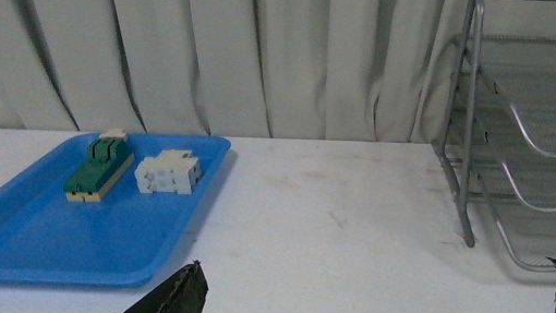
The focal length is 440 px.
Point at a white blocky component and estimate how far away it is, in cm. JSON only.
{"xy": [168, 173], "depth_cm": 57.6}
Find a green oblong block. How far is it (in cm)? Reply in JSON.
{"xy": [98, 171], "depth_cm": 58.6}
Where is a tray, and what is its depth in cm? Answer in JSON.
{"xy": [52, 235], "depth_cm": 52.4}
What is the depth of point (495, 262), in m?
0.49
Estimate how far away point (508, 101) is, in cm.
42.1
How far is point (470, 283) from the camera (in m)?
0.47
